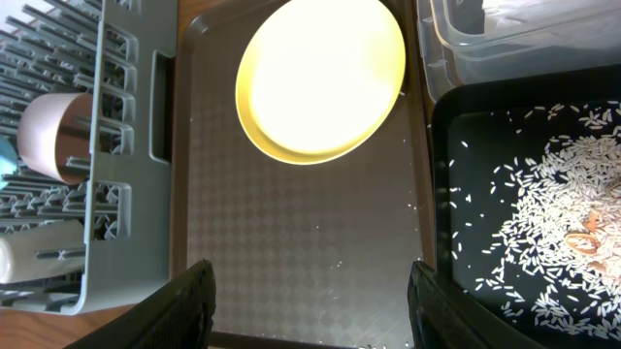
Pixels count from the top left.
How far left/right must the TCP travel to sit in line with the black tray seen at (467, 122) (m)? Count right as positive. 0.133
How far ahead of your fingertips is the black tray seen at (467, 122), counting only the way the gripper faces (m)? 0.187
